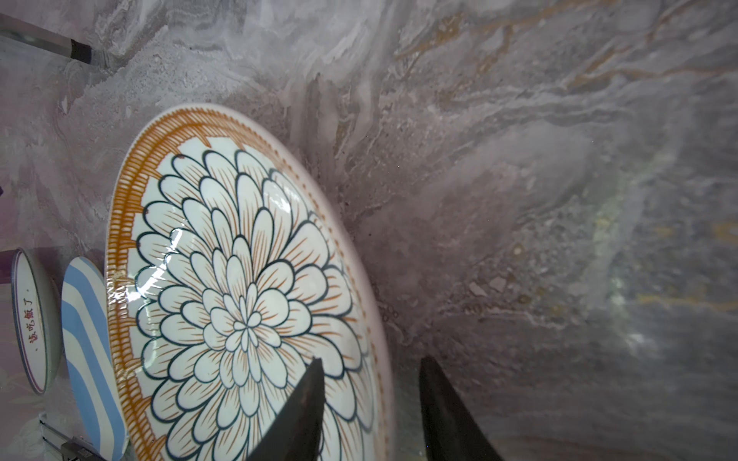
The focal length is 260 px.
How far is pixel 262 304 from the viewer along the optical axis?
0.457 feet

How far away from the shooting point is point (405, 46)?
9.9cm

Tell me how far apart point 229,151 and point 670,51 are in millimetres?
149

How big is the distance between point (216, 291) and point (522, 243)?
16.6 centimetres

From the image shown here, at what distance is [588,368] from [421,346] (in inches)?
2.05

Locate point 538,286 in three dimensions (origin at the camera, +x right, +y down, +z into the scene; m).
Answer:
(0.053, 0.018, 0.082)

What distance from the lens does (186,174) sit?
14.2 cm

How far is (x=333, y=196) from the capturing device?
0.12 m

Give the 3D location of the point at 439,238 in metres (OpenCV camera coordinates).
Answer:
(0.025, 0.005, 0.097)

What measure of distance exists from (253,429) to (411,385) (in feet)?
0.34

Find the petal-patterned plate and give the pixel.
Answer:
(239, 299)

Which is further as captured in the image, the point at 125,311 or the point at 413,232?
the point at 125,311

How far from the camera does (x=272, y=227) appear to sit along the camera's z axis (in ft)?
0.43

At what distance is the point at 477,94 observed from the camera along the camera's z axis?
0.09 m

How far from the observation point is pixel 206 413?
6.42 inches

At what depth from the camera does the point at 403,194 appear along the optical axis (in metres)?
0.10

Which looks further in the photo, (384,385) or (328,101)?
(328,101)
